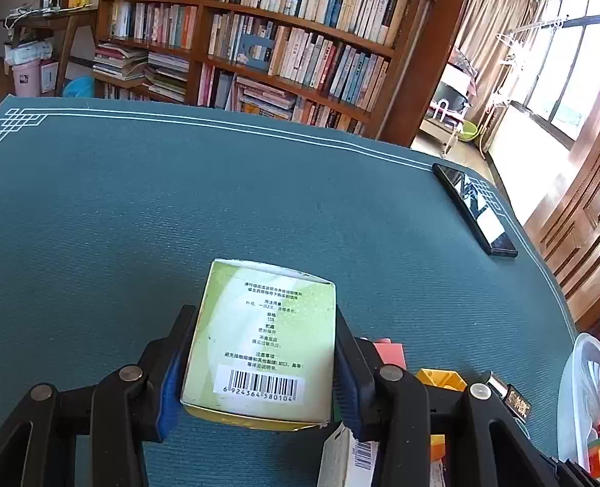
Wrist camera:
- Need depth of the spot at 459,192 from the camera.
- approximately 15.0 inches
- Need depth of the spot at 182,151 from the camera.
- approximately 10.8 inches
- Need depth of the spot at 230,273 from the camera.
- approximately 3.9 inches
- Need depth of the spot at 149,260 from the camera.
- approximately 7.2 inches
